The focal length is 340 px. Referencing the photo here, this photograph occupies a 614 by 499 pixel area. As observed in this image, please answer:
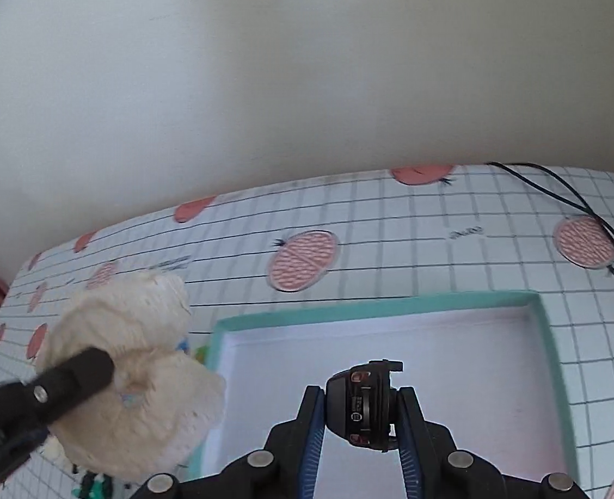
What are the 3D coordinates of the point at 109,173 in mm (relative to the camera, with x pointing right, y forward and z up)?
(-351, 512, 148)

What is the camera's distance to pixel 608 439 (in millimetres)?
117

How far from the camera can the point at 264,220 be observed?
35.8 cm

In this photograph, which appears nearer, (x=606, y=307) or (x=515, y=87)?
(x=606, y=307)

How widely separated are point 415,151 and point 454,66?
121 mm

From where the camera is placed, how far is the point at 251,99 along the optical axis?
384 millimetres

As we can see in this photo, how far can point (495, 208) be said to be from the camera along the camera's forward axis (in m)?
0.27

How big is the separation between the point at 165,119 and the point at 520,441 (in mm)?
523

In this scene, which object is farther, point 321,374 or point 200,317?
point 200,317

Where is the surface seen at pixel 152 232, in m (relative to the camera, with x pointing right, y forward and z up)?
(-0.217, 0.435, 0.031)

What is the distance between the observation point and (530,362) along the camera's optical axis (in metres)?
0.17

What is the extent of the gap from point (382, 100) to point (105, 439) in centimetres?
38.6

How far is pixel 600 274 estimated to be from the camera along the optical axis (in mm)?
191

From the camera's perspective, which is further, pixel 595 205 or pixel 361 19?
pixel 361 19

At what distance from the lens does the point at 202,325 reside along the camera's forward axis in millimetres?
289

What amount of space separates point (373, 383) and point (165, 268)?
0.33 metres

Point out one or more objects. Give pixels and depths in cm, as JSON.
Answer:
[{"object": "teal-rimmed tray", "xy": [546, 339], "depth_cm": 15.7}]

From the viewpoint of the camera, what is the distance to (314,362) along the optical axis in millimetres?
223
